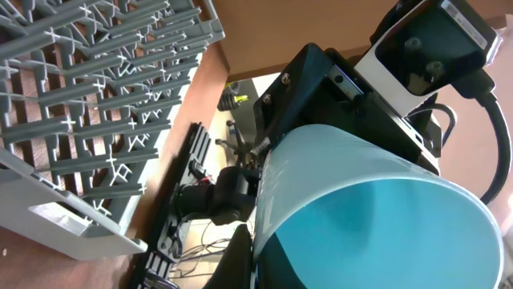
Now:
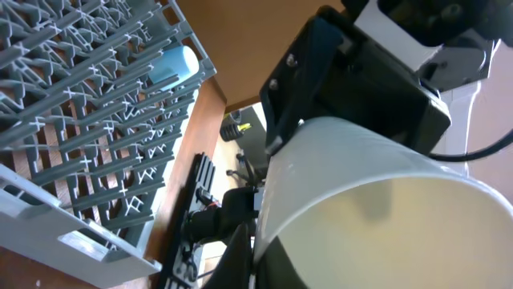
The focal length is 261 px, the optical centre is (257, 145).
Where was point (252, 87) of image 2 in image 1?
[257, 59]
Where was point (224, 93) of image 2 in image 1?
[228, 61]
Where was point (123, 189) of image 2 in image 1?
[110, 158]
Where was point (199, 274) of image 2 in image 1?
[184, 251]
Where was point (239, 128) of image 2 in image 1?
[235, 99]
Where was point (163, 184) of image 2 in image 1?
[155, 155]
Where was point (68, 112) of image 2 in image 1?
[52, 59]
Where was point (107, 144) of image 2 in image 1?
[96, 102]
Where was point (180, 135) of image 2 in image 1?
[179, 102]
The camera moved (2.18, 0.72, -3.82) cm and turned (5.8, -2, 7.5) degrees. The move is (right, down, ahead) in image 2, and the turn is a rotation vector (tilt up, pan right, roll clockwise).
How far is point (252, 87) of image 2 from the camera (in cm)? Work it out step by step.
Match in image 1: (257, 59)
Lens distortion: small
With the camera's turn undone = (257, 59) rotated by (-5.8, 2, -7.5) degrees = (257, 87)
Disparity in x = 257 - 252 = 5 px, too small to triangulate
Depth by eye ≈ 88.9 cm
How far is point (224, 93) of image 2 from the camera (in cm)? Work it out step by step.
Match in image 1: (228, 61)
Lens distortion: small
With the camera's turn undone = (228, 61) rotated by (-5.8, 2, -7.5) degrees = (229, 93)
Disparity in x = 229 - 224 = 5 px, too small to triangulate
Depth by eye ≈ 90.8 cm
